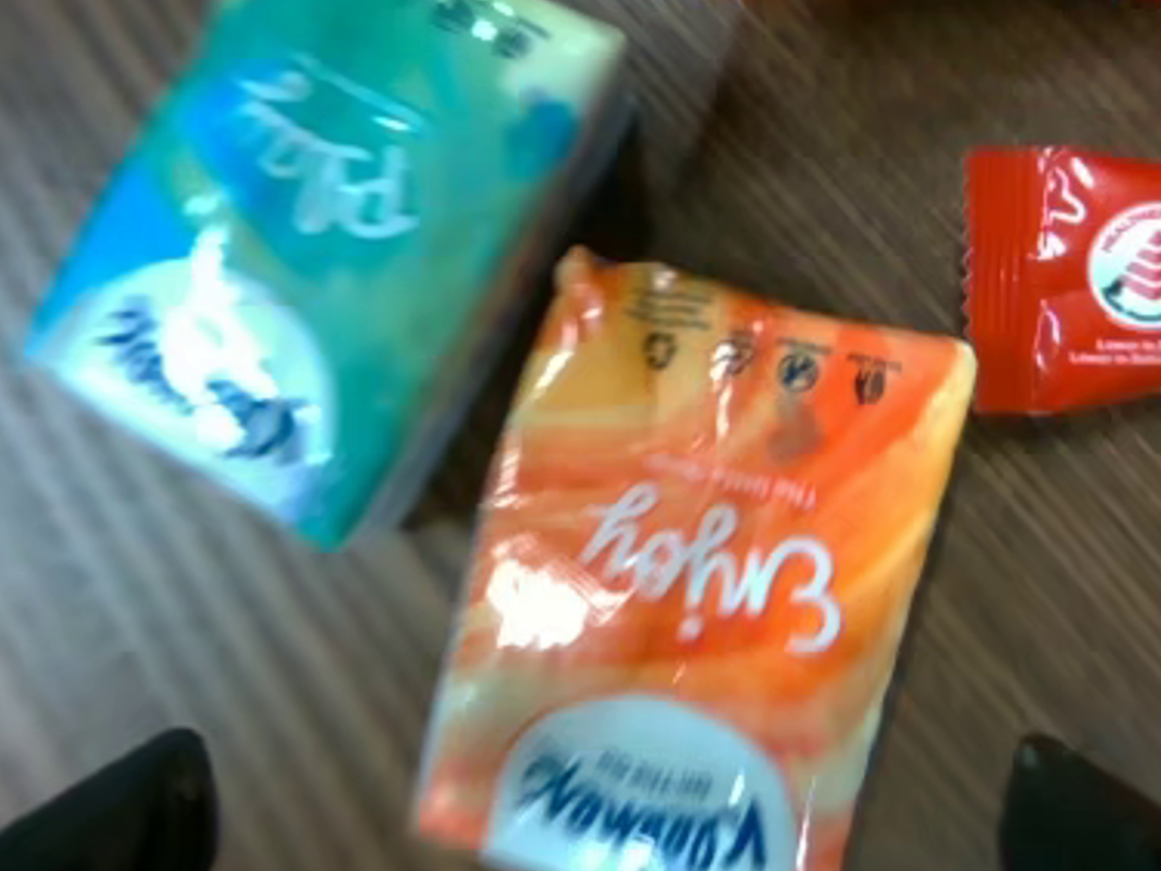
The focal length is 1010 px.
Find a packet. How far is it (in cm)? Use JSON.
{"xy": [730, 437], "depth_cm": 11.5}
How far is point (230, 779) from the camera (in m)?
0.150
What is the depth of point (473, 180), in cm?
11.8
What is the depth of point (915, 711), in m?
0.140
